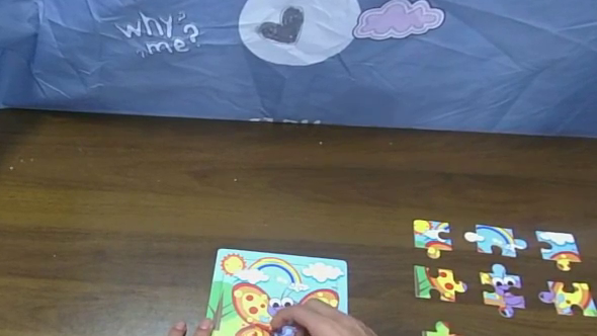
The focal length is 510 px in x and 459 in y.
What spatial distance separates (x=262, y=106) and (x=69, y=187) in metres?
0.28

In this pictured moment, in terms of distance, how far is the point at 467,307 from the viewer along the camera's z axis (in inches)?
22.03

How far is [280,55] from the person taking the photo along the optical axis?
59.7 cm

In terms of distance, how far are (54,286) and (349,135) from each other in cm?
44.1

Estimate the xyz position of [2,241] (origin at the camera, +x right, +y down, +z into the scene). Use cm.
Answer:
(-34.0, 9.2, 54.7)

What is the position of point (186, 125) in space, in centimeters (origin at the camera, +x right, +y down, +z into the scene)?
(-15.8, -6.7, 71.2)

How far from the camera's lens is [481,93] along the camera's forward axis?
678 millimetres

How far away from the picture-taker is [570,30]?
57.8cm

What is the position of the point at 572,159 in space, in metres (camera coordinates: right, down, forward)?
(0.369, -0.010, 0.744)

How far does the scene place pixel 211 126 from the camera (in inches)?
28.07

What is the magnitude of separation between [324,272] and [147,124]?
0.34 m

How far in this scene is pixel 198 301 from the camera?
525 mm

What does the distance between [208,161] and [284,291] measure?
226 mm

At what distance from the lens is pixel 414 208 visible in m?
0.65

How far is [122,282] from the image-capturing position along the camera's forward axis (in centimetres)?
53.0

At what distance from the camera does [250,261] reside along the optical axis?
0.57 meters

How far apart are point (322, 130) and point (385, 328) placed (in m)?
0.32
